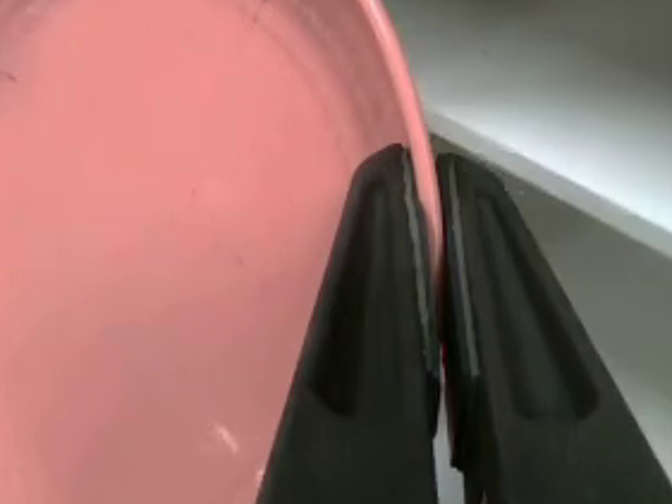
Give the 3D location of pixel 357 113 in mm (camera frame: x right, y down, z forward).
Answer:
(4, -25, 138)

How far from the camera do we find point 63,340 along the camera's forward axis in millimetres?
189

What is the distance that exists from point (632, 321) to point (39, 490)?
0.52m

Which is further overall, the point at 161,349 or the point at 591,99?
the point at 591,99

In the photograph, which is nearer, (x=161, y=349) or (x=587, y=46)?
(x=161, y=349)

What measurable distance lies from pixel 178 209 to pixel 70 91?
42mm

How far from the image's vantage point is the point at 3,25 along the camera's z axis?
0.19 meters

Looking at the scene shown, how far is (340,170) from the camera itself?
0.470 feet

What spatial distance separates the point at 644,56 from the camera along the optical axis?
412 millimetres

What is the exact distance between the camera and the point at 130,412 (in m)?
0.18

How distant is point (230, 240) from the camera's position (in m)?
0.16

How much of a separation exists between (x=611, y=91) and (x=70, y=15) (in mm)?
301

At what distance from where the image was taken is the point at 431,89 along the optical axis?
0.41 meters

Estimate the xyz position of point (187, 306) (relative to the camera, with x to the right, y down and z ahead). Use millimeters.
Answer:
(-31, 11, 167)

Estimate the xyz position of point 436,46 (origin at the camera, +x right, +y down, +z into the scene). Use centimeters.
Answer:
(5.6, -11.5, 43.2)

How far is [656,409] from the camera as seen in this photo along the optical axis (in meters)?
0.57

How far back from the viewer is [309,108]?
0.15 metres

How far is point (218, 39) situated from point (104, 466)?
9.8cm

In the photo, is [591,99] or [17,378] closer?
[17,378]

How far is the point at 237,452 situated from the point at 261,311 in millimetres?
29

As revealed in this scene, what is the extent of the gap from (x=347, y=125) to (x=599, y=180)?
9.97 inches
